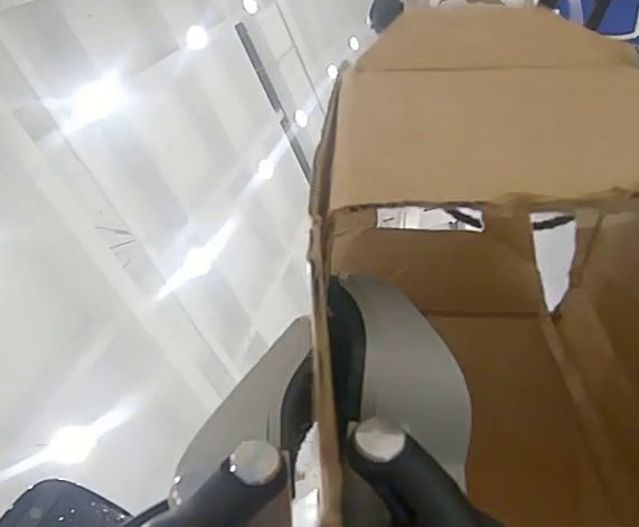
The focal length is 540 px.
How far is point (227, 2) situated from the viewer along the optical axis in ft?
21.71

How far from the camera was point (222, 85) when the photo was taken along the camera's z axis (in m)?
6.23

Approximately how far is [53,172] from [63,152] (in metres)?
0.24

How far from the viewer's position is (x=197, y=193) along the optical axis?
220.01 inches

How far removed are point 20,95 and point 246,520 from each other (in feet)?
17.02

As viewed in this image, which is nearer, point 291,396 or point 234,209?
point 291,396

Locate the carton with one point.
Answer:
(576, 125)

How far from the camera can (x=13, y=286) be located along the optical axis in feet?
13.30

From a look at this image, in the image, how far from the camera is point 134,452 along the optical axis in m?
4.40

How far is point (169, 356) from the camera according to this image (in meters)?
4.80

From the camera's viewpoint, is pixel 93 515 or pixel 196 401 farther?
pixel 196 401

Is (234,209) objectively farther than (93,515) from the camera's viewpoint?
Yes

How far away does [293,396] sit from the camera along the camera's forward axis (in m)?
0.10

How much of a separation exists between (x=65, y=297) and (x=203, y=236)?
1599 millimetres

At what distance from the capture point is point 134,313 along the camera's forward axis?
4687 millimetres

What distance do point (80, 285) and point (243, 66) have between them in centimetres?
347.0

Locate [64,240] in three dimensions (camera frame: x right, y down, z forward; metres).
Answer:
(-2.080, -0.201, 4.430)

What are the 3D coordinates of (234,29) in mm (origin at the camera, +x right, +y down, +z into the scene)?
(-951, -2771, 6611)
